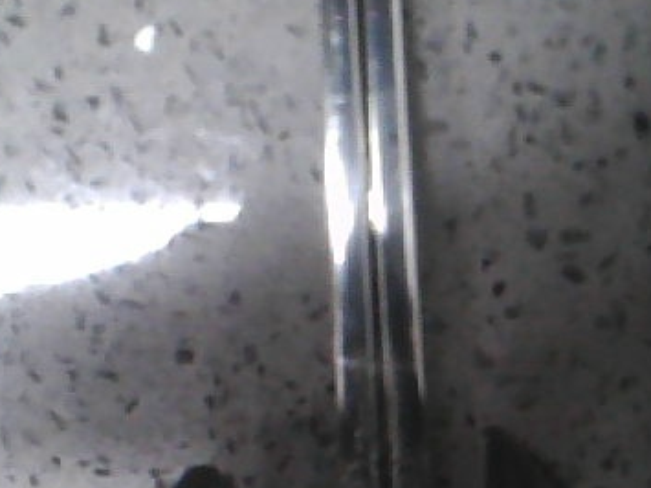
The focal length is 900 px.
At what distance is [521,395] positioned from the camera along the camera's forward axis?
0.404 feet

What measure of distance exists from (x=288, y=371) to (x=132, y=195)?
0.03 meters

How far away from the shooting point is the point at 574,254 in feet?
0.39

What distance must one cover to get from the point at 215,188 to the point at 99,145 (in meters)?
0.01

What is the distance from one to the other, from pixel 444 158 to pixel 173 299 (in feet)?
0.13

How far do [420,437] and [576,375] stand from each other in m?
0.02

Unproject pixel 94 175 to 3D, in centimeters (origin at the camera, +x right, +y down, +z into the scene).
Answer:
(-2.9, -0.9, 11.7)

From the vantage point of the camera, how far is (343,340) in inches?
4.78

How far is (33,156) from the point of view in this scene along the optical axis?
116 millimetres

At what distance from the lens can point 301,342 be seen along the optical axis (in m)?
0.12

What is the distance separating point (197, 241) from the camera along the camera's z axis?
0.389 ft

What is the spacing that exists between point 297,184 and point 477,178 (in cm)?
2.3

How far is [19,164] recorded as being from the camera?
117mm

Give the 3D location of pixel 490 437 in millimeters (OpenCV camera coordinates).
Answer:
(23, 27, 125)

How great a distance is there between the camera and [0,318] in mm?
122

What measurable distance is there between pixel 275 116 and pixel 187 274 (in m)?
0.02

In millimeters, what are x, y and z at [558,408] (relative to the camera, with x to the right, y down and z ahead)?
(32, 23, 124)

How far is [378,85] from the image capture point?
11.3cm
